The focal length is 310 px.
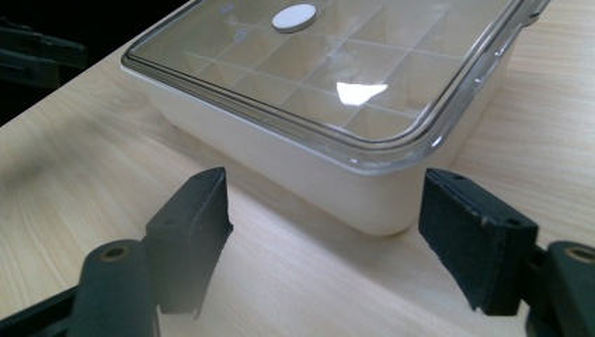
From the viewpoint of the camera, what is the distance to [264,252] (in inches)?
8.16

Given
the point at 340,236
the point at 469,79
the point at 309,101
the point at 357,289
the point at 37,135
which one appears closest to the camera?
the point at 469,79

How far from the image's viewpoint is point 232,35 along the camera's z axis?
0.323 metres

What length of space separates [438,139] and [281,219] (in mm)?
126

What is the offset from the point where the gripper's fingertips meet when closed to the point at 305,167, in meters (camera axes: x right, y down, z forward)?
(-0.004, -0.007, 0.057)

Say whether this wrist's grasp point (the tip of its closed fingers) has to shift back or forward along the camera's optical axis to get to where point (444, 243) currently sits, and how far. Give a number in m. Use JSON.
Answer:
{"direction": "back", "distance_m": 0.024}

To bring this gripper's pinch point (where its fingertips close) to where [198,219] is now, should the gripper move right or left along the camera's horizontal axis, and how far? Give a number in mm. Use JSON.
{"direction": "left", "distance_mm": 33}

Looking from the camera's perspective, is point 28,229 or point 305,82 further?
point 28,229

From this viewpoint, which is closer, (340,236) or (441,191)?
(441,191)

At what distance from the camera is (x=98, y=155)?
0.339 metres

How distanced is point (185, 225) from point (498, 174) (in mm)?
203

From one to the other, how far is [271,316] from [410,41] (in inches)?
10.21

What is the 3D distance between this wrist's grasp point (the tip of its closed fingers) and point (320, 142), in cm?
3.6

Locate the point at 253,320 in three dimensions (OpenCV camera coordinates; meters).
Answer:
(-0.026, 0.091, 0.180)

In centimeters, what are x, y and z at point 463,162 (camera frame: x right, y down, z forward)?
(11.6, -0.4, 21.1)

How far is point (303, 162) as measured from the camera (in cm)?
16.4

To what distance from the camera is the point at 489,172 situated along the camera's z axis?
201 mm

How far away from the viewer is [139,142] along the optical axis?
331mm

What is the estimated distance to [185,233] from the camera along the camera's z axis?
2.69 inches

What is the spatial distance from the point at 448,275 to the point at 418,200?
0.046m

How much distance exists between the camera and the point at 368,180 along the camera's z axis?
5.43 inches

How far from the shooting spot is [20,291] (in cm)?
24.5

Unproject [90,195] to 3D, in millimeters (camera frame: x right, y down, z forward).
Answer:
(-202, 27, 296)

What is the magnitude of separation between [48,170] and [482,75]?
16.86 inches

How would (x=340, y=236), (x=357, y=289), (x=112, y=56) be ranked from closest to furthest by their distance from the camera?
(x=357, y=289) < (x=340, y=236) < (x=112, y=56)

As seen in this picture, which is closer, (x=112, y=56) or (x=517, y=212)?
(x=517, y=212)

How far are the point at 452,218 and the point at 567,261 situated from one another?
0.085 ft
